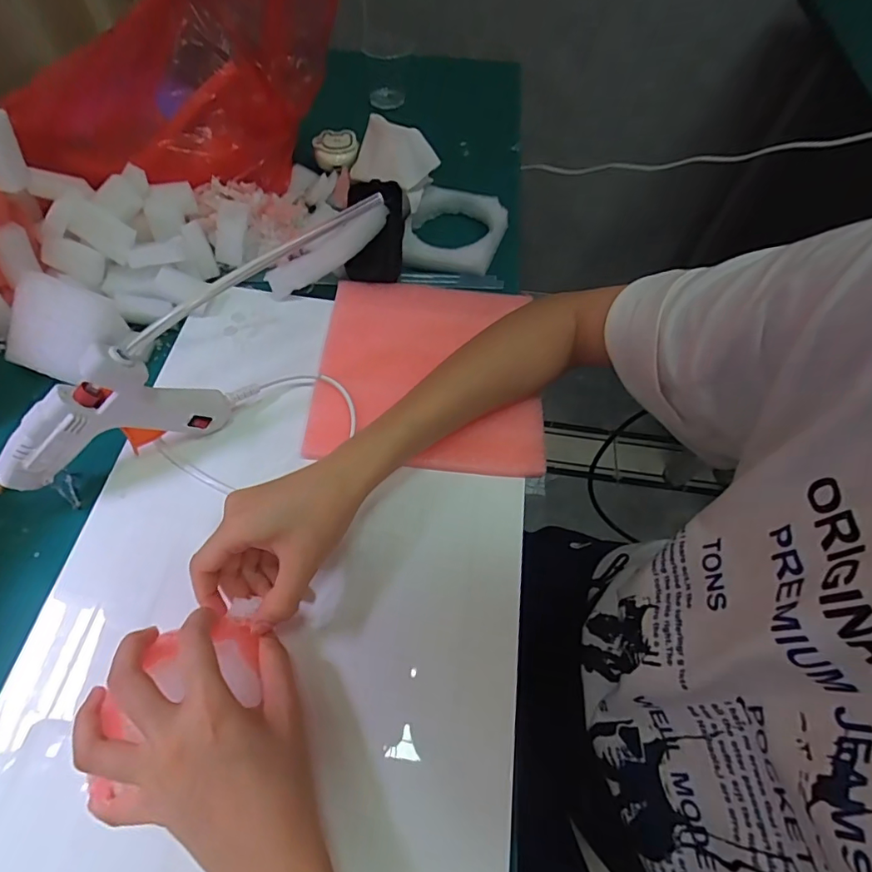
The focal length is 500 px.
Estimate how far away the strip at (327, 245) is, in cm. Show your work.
Endpoints: (269, 286), (388, 213)
Physical span ≈ 12.3 cm
Span in pixels = √((388 − 269)² + (286 − 213)²) = 140 px
Distance = focal length × physical span / span in pixels = 500 × 12.3 / 140 = 43.9 cm
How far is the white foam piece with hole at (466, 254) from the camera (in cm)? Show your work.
Endpoints: (406, 223), (501, 241)
Physical span ≈ 9.4 cm
Span in pixels = √((501 − 406)² + (241 − 223)²) = 97 px
Distance = focal length × physical span / span in pixels = 500 × 9.4 / 97 = 48.5 cm
